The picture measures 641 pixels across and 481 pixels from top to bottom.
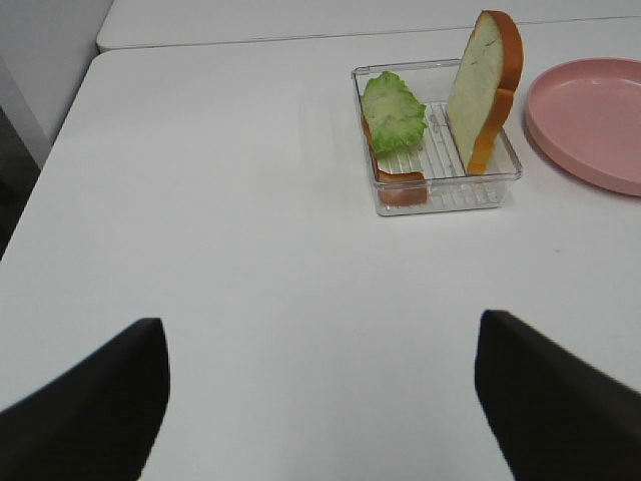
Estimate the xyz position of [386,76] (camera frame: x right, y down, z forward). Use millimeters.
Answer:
(74, -157, 548)

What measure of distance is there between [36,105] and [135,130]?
106 mm

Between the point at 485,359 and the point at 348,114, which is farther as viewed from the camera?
the point at 348,114

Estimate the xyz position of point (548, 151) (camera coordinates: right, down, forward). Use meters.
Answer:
(0.233, -0.068, 0.507)

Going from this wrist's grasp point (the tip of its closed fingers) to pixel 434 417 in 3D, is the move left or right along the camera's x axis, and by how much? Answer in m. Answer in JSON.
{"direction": "right", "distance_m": 0.081}

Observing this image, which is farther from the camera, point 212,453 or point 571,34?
point 571,34

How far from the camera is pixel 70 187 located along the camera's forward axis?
514 mm

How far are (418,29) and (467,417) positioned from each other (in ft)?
1.777

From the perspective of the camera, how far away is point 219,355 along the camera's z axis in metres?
0.386

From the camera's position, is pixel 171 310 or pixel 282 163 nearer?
pixel 171 310

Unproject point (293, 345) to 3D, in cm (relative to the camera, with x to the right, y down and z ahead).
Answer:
(-2.0, 10.0, 38.9)

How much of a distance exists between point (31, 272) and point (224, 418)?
23.0 cm

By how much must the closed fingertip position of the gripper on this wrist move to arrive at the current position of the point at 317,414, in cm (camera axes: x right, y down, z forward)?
(-0.1, 10.8, 23.3)

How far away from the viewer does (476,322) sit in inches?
15.71

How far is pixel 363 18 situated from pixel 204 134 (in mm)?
323

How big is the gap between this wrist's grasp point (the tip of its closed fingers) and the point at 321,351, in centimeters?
27.4

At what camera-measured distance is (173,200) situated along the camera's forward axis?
49.8 centimetres

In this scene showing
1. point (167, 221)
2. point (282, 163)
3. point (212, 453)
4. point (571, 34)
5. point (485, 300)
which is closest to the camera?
point (212, 453)

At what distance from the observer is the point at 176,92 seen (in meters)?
0.622

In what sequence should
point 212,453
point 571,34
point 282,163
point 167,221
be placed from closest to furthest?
point 212,453 → point 167,221 → point 282,163 → point 571,34

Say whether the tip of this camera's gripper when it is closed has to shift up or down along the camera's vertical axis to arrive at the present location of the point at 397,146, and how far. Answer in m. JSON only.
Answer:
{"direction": "up", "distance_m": 0.105}

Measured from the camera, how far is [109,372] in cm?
9.1

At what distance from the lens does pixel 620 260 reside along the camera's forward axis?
43.5 centimetres

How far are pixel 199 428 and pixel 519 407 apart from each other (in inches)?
11.81

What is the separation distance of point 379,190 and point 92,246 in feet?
0.887

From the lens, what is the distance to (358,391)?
1.194ft

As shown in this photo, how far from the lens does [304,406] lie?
1.174 ft
